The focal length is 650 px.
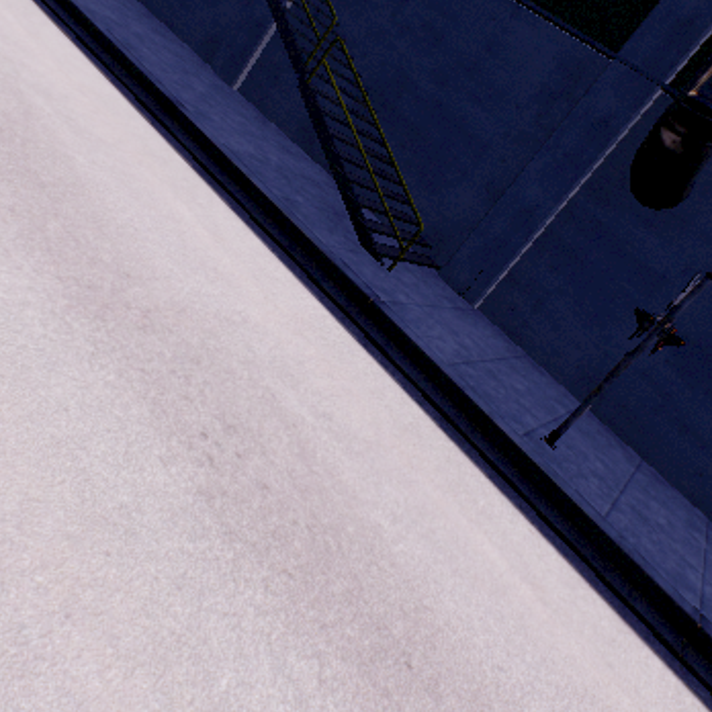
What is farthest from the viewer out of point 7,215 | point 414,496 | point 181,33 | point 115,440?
point 181,33

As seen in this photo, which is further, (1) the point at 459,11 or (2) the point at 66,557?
(1) the point at 459,11

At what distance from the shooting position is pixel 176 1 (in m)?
16.0

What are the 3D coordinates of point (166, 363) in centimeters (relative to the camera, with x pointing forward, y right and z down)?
(502, -146, 3)

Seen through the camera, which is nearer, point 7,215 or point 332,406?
point 7,215

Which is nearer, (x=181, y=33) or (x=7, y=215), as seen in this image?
(x=7, y=215)

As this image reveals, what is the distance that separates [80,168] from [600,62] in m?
9.20

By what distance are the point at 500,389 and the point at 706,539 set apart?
3.77 metres

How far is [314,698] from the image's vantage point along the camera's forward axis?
11.8 ft

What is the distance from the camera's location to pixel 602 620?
6.41 meters

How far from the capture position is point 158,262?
20.4ft

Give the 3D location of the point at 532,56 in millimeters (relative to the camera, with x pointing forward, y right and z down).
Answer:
(11827, 3318, -5666)

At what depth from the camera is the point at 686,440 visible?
36.2 ft

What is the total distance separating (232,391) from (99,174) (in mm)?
3319

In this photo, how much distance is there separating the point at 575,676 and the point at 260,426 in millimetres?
3074

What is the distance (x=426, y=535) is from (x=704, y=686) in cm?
337

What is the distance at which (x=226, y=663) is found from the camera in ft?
11.1

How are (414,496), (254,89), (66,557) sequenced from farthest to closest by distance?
1. (254,89)
2. (414,496)
3. (66,557)

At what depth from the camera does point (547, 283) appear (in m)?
11.9

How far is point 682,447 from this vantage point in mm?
11057

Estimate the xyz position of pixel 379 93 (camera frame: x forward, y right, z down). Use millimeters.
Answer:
(13377, 493, -5631)

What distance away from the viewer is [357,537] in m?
4.91

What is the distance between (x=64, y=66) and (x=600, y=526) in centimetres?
939
